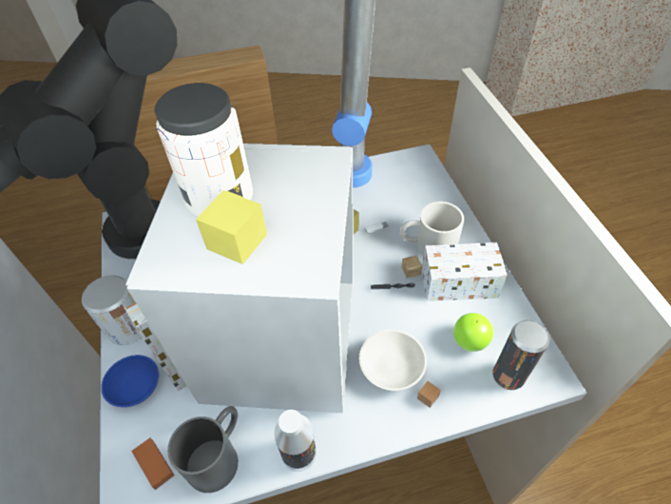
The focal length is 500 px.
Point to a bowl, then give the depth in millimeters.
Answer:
[130,380], 823 millimeters

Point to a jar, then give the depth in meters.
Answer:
[202,144], 0.525 meters

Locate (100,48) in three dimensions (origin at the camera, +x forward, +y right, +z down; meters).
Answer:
(0.738, -0.339, -0.294)

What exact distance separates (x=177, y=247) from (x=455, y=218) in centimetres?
55.9

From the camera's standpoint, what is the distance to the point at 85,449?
1.219m

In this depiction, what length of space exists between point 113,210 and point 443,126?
2.065 meters

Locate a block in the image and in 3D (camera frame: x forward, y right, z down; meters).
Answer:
(232, 226), at (0.538, -0.109, -0.026)

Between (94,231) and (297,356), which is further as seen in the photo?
(94,231)

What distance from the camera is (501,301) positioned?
90.2 cm

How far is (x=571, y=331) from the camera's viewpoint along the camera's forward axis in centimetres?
88.9

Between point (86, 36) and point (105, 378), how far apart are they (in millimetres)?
515

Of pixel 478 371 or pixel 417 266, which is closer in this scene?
pixel 478 371

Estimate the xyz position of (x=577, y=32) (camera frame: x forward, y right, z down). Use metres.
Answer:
(2.391, 1.153, -1.040)

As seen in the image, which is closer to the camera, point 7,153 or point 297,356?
point 297,356

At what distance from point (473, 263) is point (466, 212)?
0.206 m

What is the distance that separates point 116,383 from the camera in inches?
32.07

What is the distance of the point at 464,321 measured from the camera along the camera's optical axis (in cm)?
81.4

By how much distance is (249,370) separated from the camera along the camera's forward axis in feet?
2.254

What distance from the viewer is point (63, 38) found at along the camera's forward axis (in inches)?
85.86

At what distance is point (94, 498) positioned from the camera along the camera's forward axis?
1.202 metres
